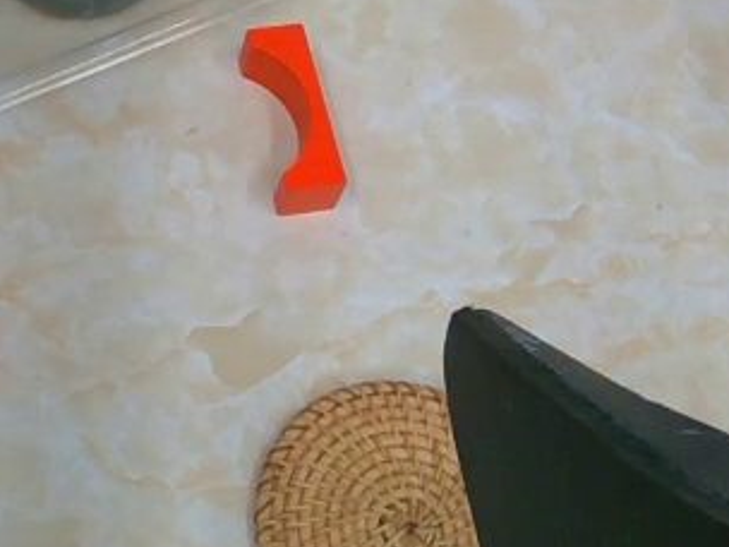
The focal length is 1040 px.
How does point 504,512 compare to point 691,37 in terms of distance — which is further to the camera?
point 691,37

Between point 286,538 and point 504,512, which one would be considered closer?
point 504,512

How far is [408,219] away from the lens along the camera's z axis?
1.440 feet

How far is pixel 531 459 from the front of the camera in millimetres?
122

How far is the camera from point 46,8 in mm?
427

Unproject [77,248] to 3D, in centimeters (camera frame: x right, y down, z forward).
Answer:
(-11.4, -1.0, 39.9)

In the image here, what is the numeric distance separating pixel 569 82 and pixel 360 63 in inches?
3.69

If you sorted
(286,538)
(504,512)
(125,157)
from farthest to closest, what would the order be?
(125,157), (286,538), (504,512)

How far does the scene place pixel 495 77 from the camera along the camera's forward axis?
1.556ft

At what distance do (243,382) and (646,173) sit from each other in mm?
200

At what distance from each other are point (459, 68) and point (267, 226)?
118mm

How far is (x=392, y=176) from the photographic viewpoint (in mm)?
444

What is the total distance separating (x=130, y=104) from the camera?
1.402 ft

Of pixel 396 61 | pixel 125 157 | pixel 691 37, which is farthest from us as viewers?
pixel 691 37

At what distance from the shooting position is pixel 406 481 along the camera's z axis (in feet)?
1.294

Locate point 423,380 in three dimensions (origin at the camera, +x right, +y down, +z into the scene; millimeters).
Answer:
(20, 40, 415)

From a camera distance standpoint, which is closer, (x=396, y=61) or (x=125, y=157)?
(x=125, y=157)

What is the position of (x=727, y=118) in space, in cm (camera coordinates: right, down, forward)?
(15.6, -7.0, 49.4)

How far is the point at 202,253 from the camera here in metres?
0.411

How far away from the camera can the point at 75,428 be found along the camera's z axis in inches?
14.76

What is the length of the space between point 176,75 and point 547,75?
0.544 ft

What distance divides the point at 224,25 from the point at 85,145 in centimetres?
8.6

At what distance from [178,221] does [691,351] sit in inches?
8.27
